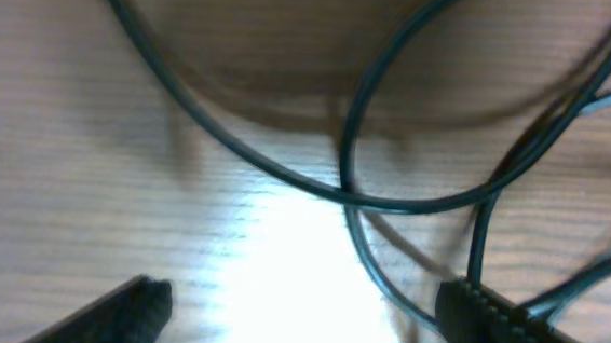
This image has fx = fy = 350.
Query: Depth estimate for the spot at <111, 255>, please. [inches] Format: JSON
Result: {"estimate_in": 5.3}
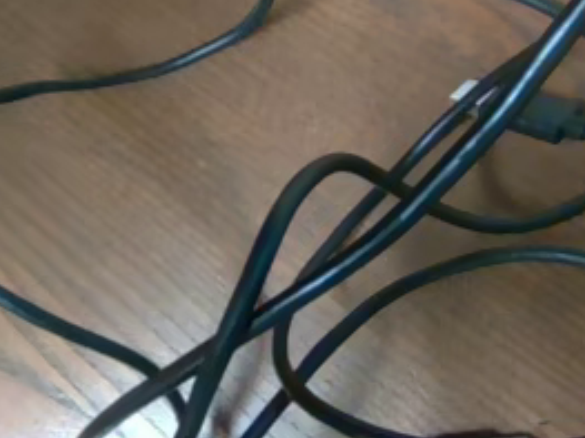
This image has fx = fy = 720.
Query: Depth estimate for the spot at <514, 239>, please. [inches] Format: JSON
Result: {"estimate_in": 9.7}
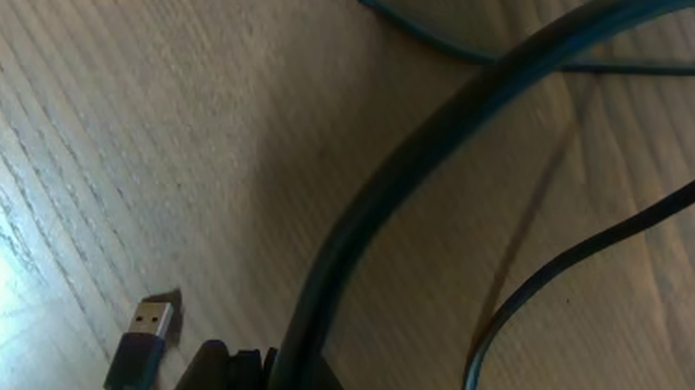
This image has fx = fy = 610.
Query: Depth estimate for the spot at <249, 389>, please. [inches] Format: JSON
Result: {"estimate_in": 3.2}
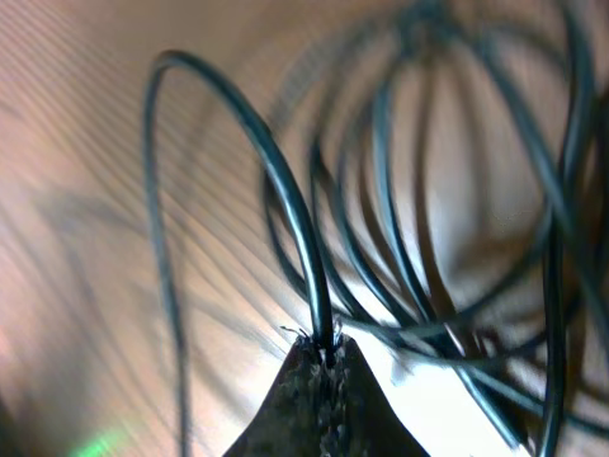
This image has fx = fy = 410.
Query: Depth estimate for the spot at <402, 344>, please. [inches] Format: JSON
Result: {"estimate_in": 5.6}
